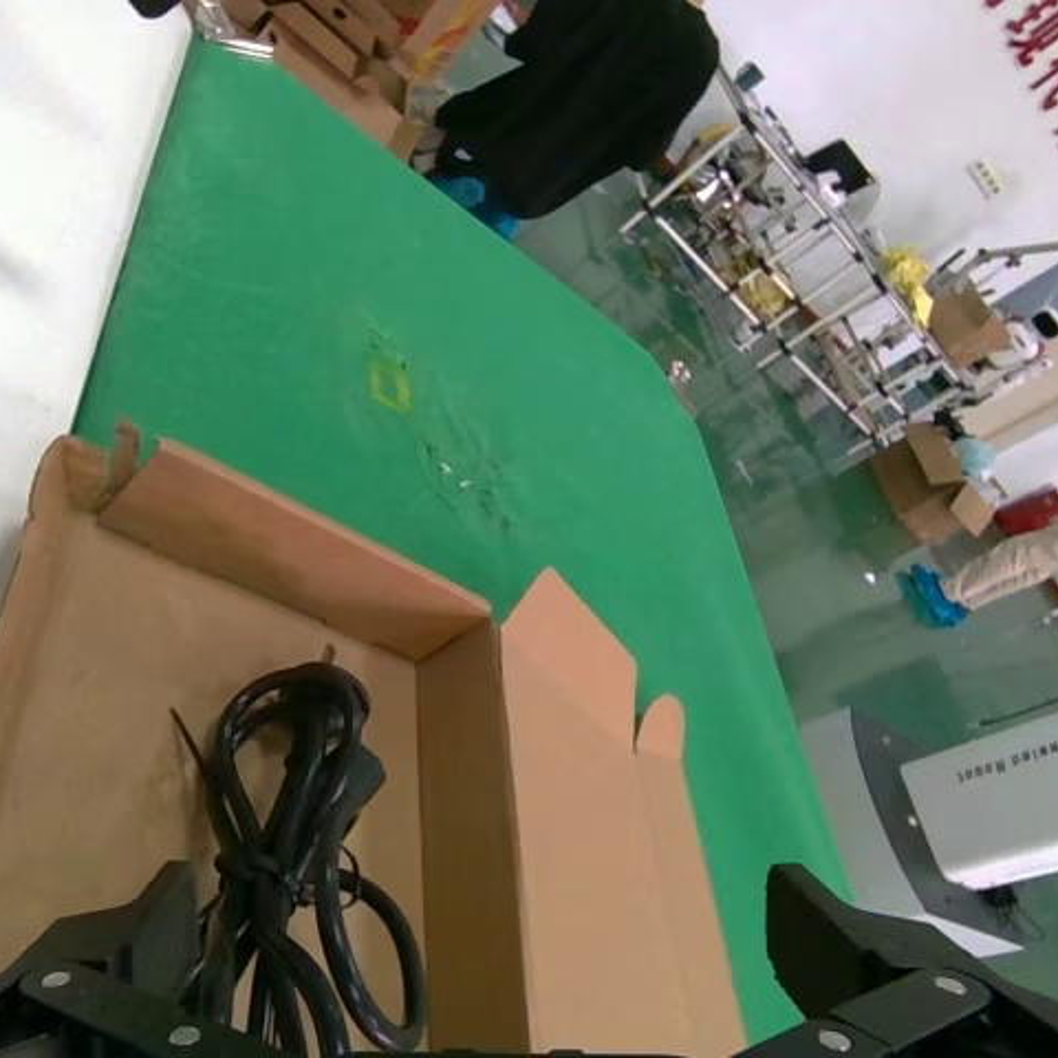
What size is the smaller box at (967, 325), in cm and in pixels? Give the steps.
Physical size ≈ 39.8 cm
Opposite edges: (951, 290), (982, 358)
Size in pixels = sqrt((982 - 951)^2 + (358 - 290)^2) = 75 px
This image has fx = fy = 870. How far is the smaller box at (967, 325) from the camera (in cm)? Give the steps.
Depth = focal length * physical size / size in pixels = 870 * 39.8 / 75 = 461.7 cm
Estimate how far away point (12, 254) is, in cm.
39.5
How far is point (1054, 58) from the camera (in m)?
4.32
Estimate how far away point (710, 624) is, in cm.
68.0
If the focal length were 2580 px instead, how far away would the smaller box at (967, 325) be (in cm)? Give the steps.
Depth = focal length * physical size / size in pixels = 2580 * 39.8 / 75 = 1369.1 cm
